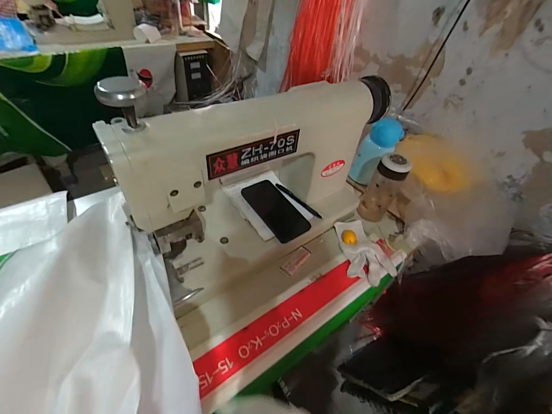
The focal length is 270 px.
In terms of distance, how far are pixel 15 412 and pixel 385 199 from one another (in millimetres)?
678

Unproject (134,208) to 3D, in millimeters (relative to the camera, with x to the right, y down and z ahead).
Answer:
(-182, 2, 346)

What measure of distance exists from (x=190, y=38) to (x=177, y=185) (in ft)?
5.518

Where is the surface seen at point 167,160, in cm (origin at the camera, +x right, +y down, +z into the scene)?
(-13.4, -5.8, 33.3)

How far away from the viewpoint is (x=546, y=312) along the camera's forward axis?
0.629 m

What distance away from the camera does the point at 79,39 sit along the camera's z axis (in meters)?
1.384

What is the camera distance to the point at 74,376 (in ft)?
0.910

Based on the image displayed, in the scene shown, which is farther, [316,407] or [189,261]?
[316,407]

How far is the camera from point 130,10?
144.9cm

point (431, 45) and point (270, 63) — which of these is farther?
point (270, 63)

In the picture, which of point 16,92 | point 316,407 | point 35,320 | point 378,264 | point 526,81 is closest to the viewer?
point 35,320

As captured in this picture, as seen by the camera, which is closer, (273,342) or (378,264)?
(273,342)

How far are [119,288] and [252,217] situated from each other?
270 mm

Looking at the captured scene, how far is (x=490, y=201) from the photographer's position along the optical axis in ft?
2.672

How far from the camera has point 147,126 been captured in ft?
1.099

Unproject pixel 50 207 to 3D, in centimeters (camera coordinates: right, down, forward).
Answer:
(-47.6, 0.1, 56.4)

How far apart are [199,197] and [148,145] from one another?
0.329 ft

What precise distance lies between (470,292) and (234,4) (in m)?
1.619

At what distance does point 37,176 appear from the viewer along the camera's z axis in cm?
136.1

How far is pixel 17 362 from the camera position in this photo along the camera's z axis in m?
0.252

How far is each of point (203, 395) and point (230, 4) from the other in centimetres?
166.2

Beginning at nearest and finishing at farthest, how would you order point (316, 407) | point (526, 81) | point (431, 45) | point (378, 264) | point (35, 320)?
1. point (35, 320)
2. point (378, 264)
3. point (526, 81)
4. point (431, 45)
5. point (316, 407)

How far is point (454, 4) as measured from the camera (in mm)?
743
